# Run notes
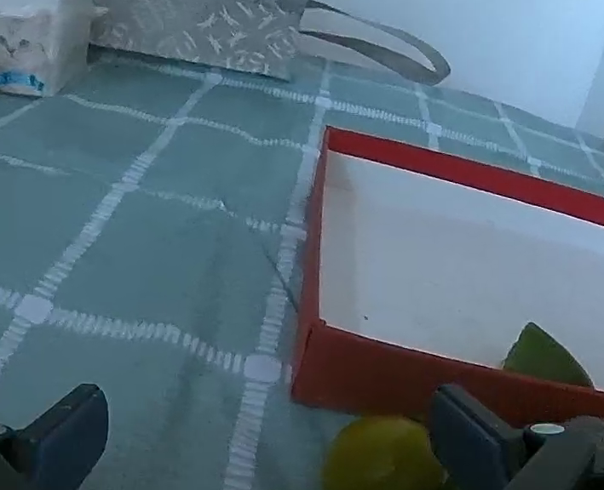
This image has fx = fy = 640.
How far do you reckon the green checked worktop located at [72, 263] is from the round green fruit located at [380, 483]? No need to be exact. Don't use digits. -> sixteen centimetres
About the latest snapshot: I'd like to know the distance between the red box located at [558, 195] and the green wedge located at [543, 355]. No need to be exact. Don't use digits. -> eighteen centimetres
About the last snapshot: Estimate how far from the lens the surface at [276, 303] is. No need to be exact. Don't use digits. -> twenty-six centimetres
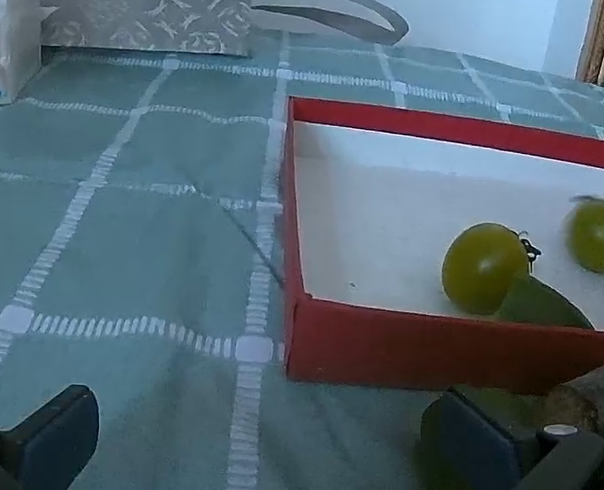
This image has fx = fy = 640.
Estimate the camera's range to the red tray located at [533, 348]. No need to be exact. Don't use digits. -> twenty centimetres
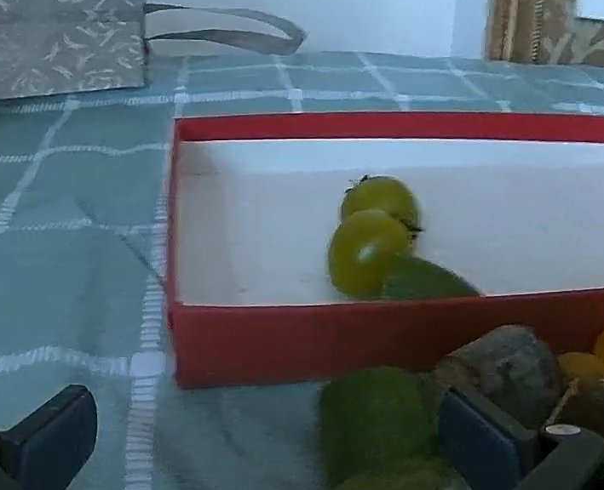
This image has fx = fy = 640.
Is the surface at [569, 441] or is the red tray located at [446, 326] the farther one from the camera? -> the red tray located at [446, 326]
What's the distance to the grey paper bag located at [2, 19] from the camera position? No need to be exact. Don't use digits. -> forty-six centimetres
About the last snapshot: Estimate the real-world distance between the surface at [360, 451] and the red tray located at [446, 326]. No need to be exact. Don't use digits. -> seven centimetres
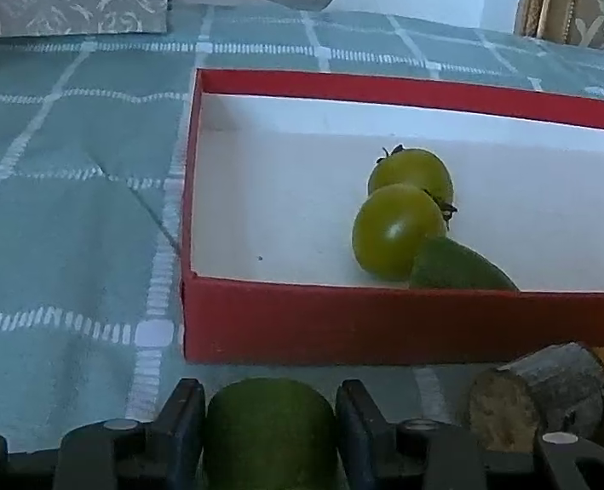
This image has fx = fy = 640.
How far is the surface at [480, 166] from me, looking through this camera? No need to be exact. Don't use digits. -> thirty-four centimetres
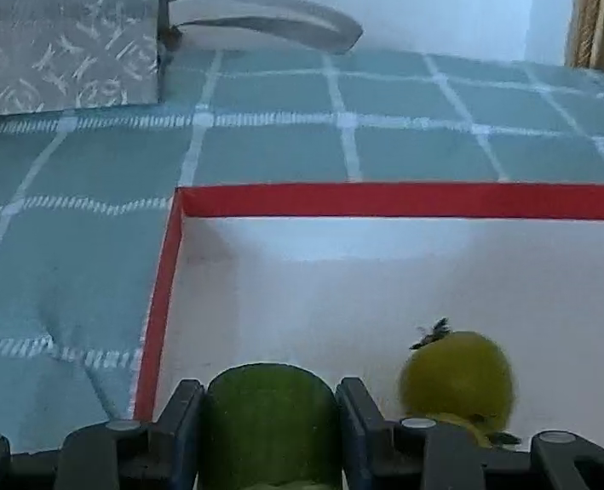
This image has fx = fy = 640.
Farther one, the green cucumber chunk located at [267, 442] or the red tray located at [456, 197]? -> the red tray
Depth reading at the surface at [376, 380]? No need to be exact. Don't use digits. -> twenty-two centimetres
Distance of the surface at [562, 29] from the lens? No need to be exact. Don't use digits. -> sixty-four centimetres
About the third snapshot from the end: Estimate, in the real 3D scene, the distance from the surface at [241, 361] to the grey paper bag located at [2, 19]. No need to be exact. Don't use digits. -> forty centimetres
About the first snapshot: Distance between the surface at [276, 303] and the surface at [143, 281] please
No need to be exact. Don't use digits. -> six centimetres
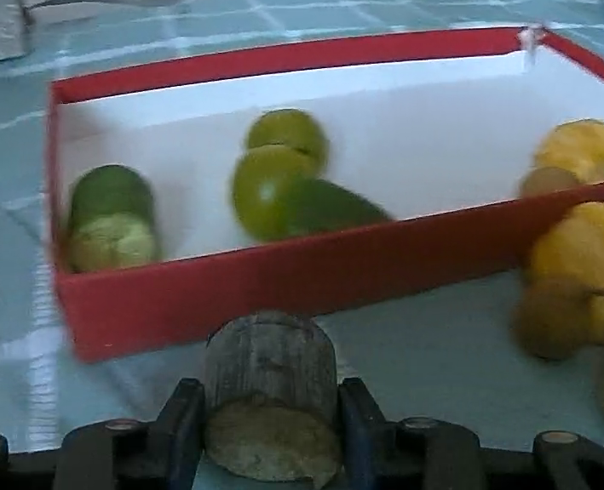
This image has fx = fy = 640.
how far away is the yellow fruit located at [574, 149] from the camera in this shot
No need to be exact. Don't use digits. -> twenty-eight centimetres
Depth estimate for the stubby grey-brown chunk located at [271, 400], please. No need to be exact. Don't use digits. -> thirteen centimetres
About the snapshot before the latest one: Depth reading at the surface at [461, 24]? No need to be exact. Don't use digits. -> seventy-one centimetres
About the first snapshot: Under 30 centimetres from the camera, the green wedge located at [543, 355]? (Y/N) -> Y
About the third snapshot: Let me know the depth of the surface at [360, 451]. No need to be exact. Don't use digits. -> sixteen centimetres
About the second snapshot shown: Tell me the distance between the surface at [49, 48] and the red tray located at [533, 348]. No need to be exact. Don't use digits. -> forty-six centimetres
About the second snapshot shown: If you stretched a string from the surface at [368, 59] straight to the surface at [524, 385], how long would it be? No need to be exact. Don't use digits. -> forty-three centimetres
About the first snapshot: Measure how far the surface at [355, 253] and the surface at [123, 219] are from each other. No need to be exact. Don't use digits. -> eleven centimetres
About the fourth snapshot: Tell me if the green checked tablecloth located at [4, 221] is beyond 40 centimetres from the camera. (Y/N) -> N
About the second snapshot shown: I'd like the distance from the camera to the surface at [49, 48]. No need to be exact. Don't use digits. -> forty-nine centimetres
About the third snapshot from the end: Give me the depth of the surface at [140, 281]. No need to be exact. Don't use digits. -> twenty-three centimetres
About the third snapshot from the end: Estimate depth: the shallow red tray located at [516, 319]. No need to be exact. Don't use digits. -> twenty centimetres
